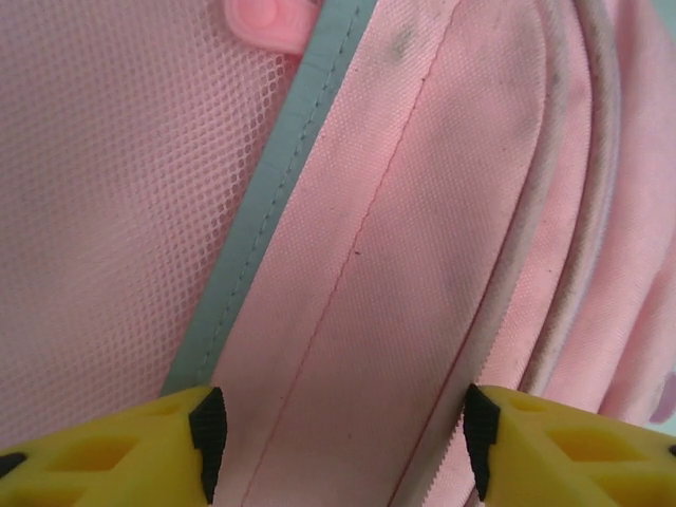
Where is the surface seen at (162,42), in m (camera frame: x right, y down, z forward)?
(-0.040, -0.048, 0.094)

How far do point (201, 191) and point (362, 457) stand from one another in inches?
2.97

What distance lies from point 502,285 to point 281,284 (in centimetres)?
5.2

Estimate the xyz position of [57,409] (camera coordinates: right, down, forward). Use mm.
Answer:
(-67, 37, 98)

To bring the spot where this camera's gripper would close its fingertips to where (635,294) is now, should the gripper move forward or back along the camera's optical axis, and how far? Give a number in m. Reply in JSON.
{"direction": "forward", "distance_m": 0.023}

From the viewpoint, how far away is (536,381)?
4.21 inches

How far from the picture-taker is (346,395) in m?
0.102

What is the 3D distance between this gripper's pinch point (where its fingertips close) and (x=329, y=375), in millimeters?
10

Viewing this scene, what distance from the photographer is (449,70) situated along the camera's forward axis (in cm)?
9.8

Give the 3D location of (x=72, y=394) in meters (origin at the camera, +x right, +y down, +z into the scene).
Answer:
(-0.064, 0.034, 0.099)

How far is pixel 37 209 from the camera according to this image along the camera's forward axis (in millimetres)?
96

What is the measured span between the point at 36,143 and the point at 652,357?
0.568ft

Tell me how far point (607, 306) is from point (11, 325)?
0.154 metres

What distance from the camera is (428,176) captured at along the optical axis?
9.9cm

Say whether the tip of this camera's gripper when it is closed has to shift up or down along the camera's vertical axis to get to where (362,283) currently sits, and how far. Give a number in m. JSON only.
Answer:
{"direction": "up", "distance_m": 0.027}

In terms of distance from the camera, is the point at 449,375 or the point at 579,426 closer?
the point at 579,426

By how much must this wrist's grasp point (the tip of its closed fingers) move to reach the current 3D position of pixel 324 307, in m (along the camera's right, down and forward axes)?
(-0.005, -0.022, 0.007)

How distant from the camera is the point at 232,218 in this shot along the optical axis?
0.097m

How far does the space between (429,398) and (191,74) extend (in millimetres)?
95

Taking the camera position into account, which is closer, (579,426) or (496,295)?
(579,426)

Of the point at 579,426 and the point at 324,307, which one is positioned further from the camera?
the point at 324,307

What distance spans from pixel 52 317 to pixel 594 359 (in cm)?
14.3

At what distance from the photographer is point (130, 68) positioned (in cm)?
9.5

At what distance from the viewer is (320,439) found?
0.334 ft

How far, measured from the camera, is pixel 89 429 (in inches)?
2.80
